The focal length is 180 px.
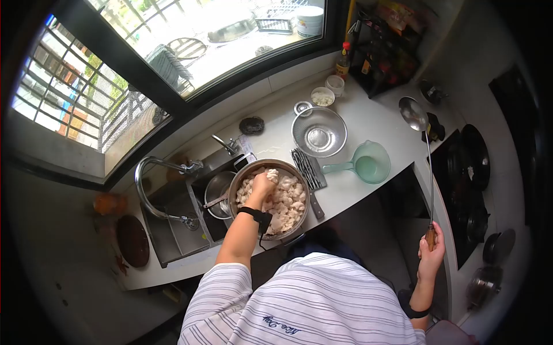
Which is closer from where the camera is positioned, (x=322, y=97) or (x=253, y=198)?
(x=253, y=198)

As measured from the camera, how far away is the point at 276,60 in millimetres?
625

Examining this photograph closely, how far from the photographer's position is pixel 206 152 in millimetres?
805

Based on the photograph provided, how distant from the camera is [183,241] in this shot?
0.978 metres

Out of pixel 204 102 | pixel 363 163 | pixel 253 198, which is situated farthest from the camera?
pixel 363 163

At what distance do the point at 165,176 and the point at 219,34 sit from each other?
812 mm

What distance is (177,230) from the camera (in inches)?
38.55

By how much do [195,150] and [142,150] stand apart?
27.1 cm

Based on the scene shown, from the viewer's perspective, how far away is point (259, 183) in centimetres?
59.0

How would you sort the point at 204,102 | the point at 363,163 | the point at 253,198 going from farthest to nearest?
the point at 363,163, the point at 204,102, the point at 253,198

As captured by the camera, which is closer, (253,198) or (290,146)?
(253,198)

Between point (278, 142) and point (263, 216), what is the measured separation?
362mm

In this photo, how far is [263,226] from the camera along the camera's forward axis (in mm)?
533

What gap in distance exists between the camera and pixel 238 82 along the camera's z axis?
2.073ft

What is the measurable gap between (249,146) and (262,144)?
58mm

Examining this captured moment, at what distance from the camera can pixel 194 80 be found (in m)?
0.690

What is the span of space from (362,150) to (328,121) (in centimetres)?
19.5

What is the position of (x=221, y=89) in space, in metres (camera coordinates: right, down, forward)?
(-0.208, -0.308, 0.617)

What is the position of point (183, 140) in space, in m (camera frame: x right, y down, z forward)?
(-0.458, -0.142, 0.795)

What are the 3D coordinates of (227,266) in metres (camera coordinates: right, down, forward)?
(-0.101, 0.203, 0.320)

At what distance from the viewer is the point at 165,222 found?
36.18 inches

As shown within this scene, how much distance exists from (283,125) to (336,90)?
0.313m
